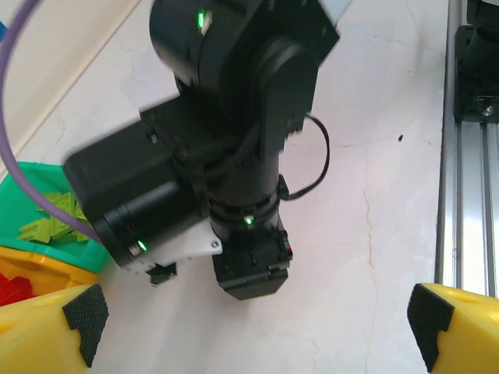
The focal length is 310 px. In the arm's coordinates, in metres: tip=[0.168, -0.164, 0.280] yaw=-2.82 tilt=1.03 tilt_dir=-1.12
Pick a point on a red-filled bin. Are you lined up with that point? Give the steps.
Red-filled bin: at (12, 284)
Where the gripper would land if lowered straight down: (310, 355)
Gap right in the picture: about -0.371 m
Gap up in the picture: about 0.082 m
Picture right, in the arm's axes = (cos(yaw), sin(yaw)) = (cos(-2.82), sin(-2.82)) = (-0.949, -0.316)
Picture up, in the arm's axes = (-sin(yaw), cos(yaw)) = (0.316, -0.949)
Move = gap right * picture right + gap up * picture up = -0.371 * (-0.949, -0.316) + 0.082 * (0.316, -0.949) = (0.378, 0.039) m
Goal = tip + move = (0.168, -0.164) + (0.378, 0.039) = (0.546, -0.125) m
Distance to move = sqrt(0.378^2 + 0.039^2) = 0.380 m
Lined up (within 0.02 m)? 0.380 >= 0.02, so no
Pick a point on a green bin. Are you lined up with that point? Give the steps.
Green bin: at (43, 226)
Where the gripper would land if lowered straight down: (310, 355)
Gap right in the picture: about -0.345 m
Gap up in the picture: about 0.158 m
Picture right, in the arm's axes = (cos(yaw), sin(yaw)) = (cos(-2.82), sin(-2.82)) = (-0.949, -0.316)
Picture up, in the arm's axes = (-sin(yaw), cos(yaw)) = (0.316, -0.949)
Move = gap right * picture right + gap up * picture up = -0.345 * (-0.949, -0.316) + 0.158 * (0.316, -0.949) = (0.377, -0.041) m
Goal = tip + move = (0.168, -0.164) + (0.377, -0.041) = (0.545, -0.205) m
Distance to move = sqrt(0.377^2 + (-0.041)^2) = 0.379 m
Lined up (within 0.02 m)? 0.379 >= 0.02, so no
